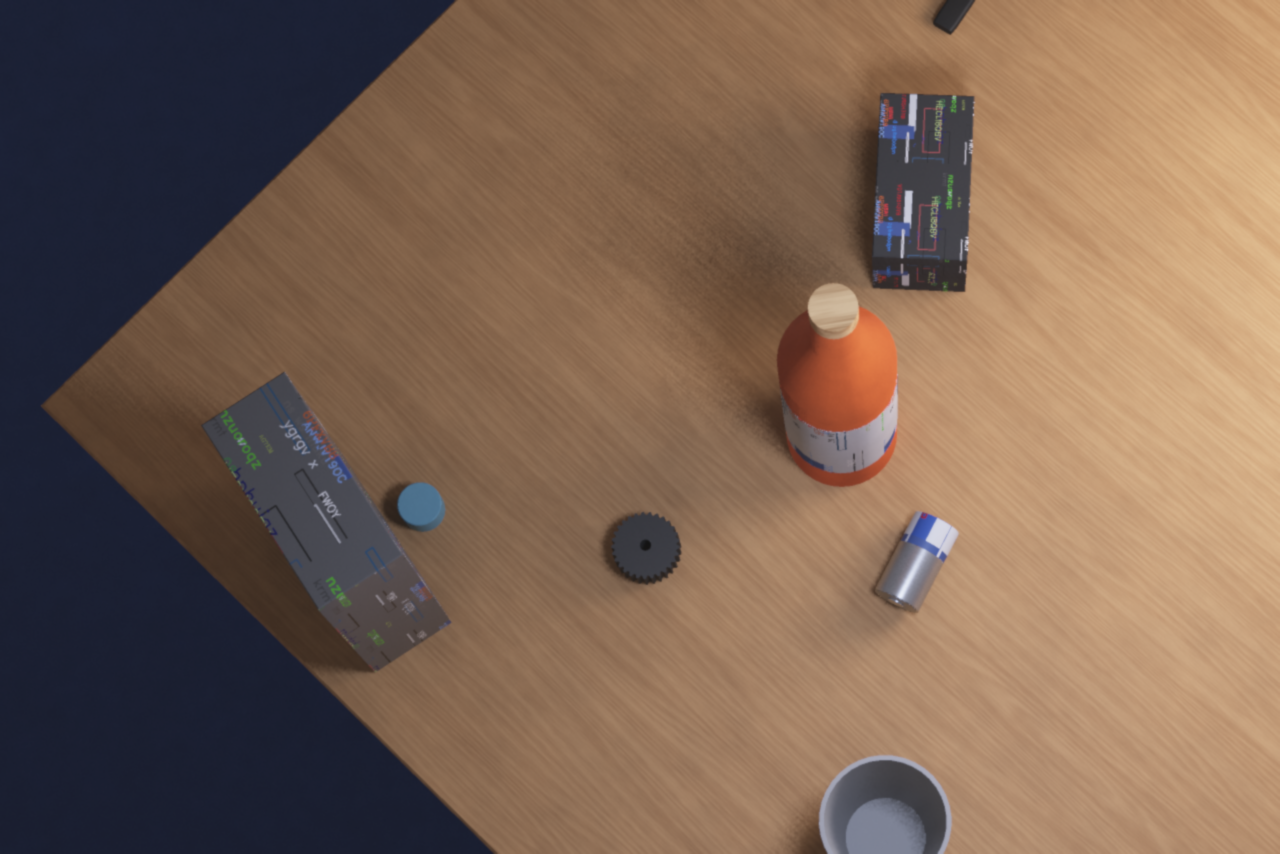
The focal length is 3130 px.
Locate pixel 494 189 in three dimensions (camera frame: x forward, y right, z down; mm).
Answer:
(2224, -103, -169)

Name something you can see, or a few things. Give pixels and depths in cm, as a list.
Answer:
- box [325,523]: 194.4 cm

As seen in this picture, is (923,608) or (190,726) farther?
(190,726)

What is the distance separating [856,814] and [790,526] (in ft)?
0.665

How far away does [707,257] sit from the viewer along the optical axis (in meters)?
2.199

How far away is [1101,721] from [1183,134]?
0.420 meters

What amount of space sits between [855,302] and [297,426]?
363mm

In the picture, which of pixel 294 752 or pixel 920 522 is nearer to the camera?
pixel 920 522

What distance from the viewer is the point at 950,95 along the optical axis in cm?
213.7

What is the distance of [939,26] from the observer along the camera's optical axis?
7.295ft

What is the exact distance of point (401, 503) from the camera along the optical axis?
2150 mm

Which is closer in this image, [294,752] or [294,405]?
[294,405]

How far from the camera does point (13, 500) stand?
9.854 feet

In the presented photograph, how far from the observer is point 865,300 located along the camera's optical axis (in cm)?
218.2

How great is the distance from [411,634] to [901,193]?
44.6 cm

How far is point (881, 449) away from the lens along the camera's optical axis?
6.872ft

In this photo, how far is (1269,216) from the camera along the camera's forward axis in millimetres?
2174

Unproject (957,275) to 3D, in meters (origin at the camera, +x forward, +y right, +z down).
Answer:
(2.141, 0.217, -0.104)
